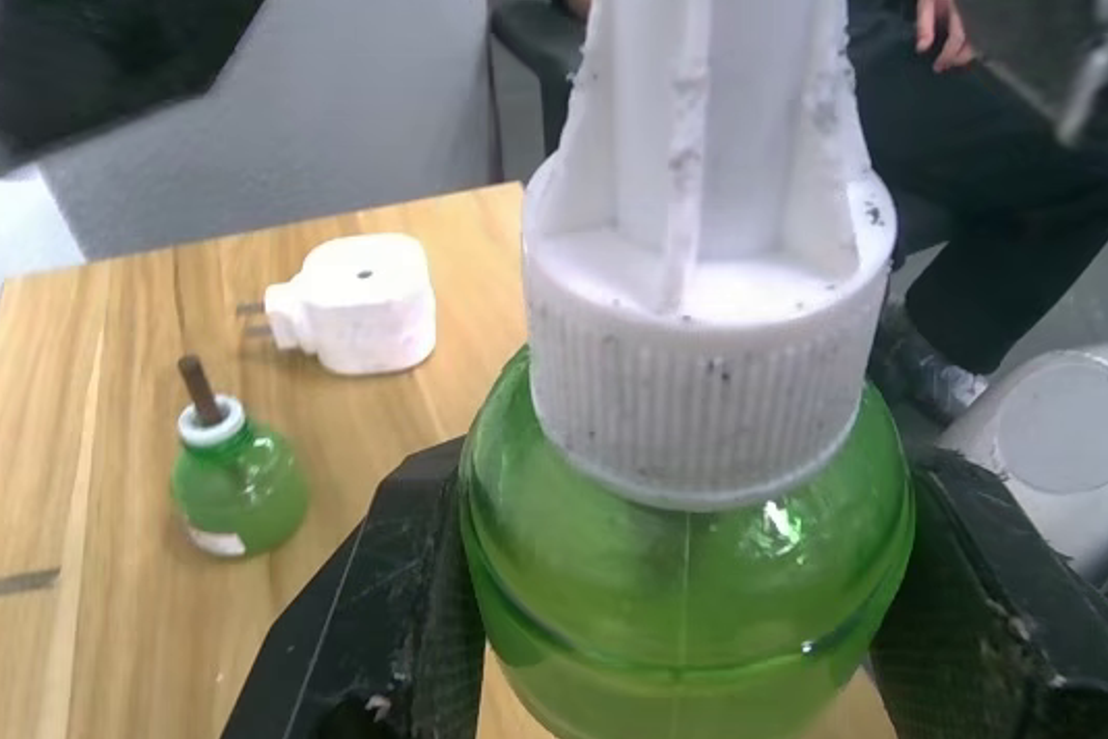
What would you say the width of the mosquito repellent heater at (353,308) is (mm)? 76 mm
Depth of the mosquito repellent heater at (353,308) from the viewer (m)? 0.358 m
